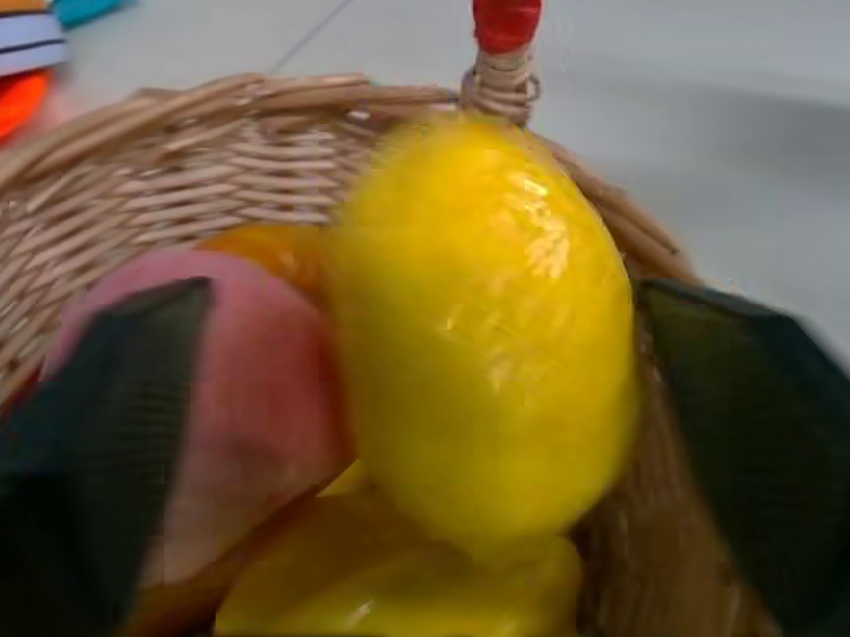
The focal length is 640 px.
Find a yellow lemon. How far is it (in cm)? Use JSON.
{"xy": [483, 288], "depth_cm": 8.5}
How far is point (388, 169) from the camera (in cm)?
9.8
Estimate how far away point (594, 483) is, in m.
0.091
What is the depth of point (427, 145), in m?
0.099
